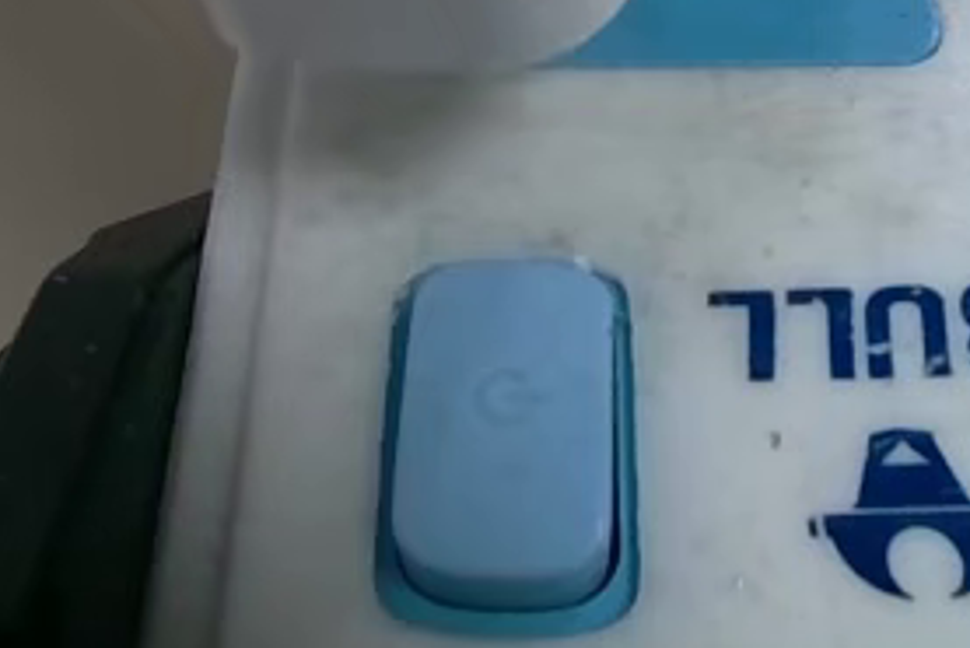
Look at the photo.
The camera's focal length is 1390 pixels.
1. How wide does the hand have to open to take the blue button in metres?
0.011 m.
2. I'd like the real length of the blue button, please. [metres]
0.018 m.
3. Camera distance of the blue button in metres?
0.069 m.
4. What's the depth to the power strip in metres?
0.074 m.
